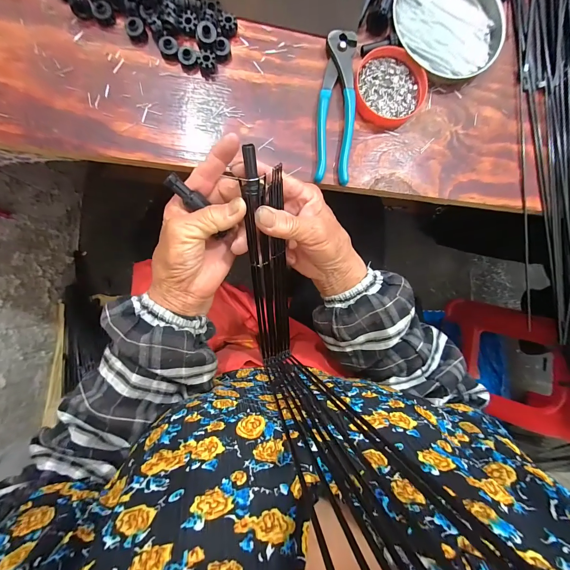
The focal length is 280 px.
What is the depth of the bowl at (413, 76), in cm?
31.3
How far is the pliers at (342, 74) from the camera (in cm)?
30.7
